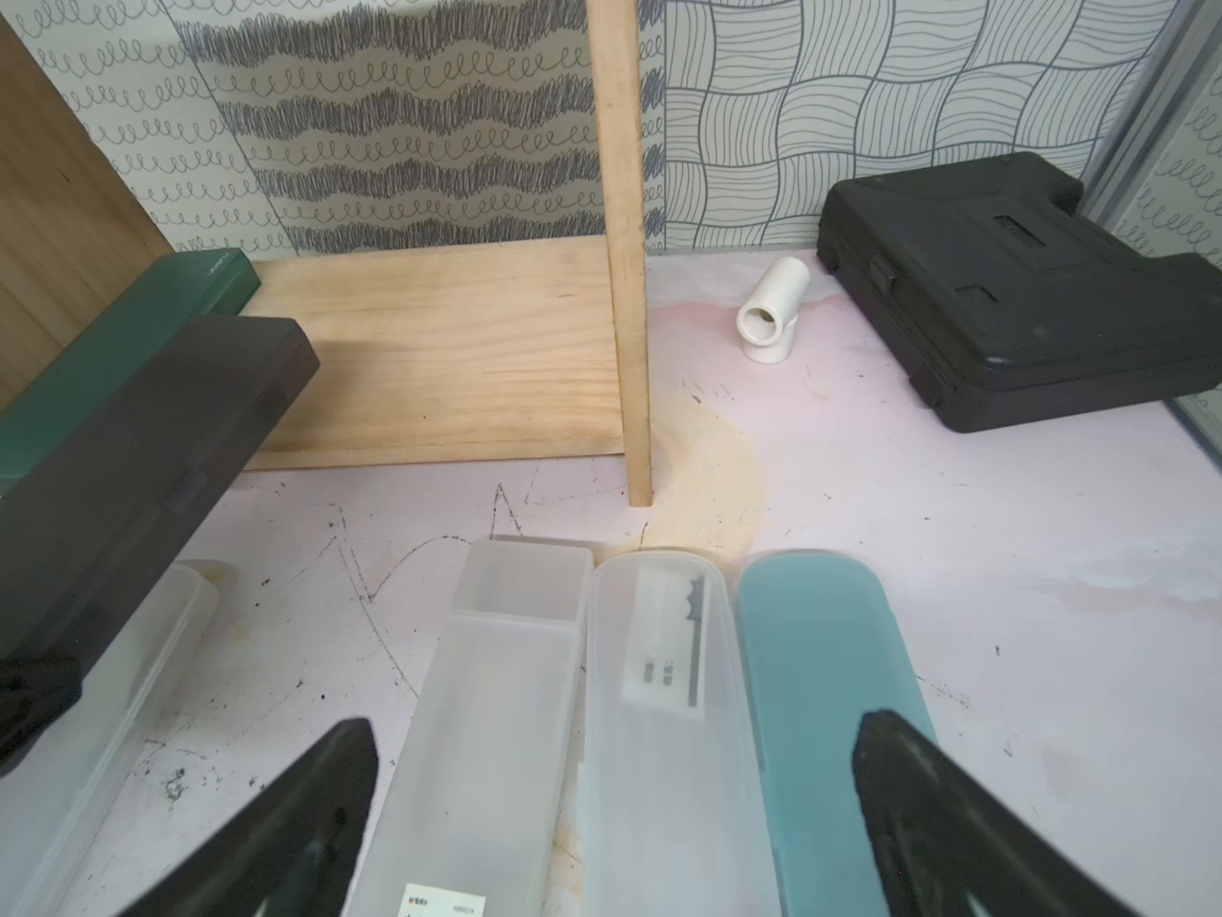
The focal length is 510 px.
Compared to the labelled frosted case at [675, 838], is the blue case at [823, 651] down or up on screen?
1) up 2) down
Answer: 1
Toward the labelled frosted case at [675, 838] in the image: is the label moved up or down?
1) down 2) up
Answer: 1
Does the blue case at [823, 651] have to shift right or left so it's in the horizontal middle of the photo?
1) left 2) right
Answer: 1
